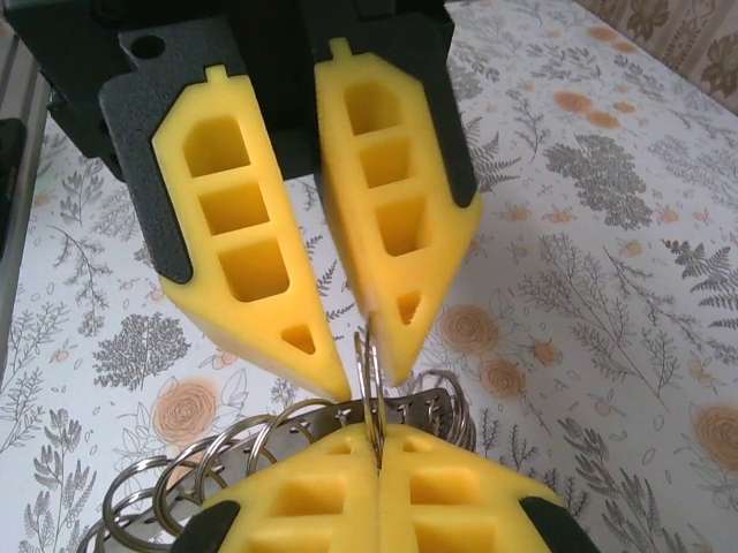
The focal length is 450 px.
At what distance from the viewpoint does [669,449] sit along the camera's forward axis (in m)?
0.269

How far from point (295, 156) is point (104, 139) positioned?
0.163 ft

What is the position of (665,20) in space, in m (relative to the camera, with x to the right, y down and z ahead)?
(0.375, -0.327, 0.568)

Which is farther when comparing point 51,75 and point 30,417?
point 30,417

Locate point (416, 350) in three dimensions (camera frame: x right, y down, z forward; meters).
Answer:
(0.009, 0.014, 0.087)

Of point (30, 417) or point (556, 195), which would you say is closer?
point (30, 417)

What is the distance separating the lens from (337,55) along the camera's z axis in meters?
0.088

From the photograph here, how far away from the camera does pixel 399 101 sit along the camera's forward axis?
0.088 metres

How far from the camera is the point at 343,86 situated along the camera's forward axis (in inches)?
3.40

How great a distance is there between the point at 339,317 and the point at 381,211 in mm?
242

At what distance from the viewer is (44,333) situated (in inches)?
12.34

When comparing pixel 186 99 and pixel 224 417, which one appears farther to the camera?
pixel 224 417

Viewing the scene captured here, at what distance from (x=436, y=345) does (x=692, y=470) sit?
0.166 metres

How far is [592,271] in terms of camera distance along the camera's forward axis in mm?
351

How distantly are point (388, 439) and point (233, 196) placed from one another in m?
0.053

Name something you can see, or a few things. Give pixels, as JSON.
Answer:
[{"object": "keyring", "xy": [371, 380]}, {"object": "grey metal strip", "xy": [311, 421]}]

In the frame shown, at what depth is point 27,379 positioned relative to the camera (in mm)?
293

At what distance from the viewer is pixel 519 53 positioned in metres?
0.559
